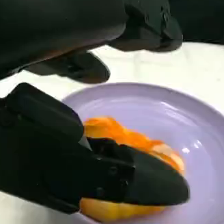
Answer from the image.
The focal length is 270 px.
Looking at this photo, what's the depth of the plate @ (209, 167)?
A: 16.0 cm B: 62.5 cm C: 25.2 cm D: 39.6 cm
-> C
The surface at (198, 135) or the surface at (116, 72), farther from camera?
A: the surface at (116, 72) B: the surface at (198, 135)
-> A
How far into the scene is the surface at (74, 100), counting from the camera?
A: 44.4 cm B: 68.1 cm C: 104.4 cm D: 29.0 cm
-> D
